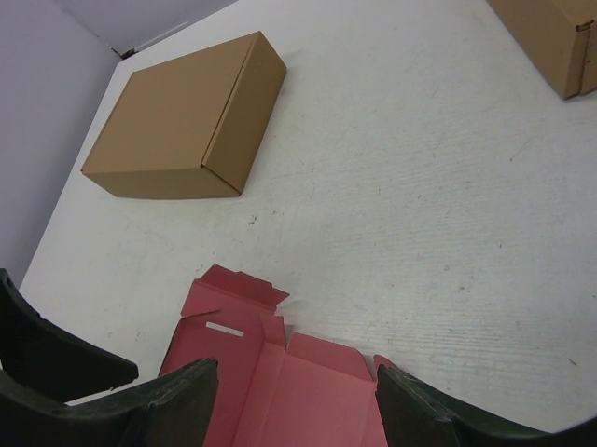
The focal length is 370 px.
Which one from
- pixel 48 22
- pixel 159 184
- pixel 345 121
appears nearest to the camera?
pixel 345 121

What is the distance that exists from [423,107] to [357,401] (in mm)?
240

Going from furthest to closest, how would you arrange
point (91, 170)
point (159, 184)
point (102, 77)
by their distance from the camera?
1. point (102, 77)
2. point (91, 170)
3. point (159, 184)

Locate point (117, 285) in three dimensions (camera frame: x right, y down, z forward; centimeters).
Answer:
(-21.7, 7.7, 44.2)

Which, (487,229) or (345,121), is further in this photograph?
(345,121)

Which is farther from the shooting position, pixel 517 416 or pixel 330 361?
pixel 330 361

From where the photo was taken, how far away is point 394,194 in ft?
0.972

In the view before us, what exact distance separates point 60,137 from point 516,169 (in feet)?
2.621

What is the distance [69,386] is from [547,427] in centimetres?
29.2

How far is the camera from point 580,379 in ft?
0.637

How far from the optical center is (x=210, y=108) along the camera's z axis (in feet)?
1.254

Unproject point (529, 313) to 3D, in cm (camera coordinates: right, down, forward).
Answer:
(13.9, 5.5, 21.7)

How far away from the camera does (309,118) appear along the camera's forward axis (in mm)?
382

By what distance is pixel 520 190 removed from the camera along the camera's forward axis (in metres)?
0.247

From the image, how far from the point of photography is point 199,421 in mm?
105

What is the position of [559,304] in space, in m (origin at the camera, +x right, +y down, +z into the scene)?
(0.153, 0.048, 0.211)

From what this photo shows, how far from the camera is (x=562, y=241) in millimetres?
222

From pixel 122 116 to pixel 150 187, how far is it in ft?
0.410

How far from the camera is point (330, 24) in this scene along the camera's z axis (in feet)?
1.398

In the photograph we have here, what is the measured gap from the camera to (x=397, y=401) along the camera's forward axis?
4.06 inches

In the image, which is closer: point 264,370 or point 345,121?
point 264,370

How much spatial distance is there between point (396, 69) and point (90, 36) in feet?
2.503

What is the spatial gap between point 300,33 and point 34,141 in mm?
563
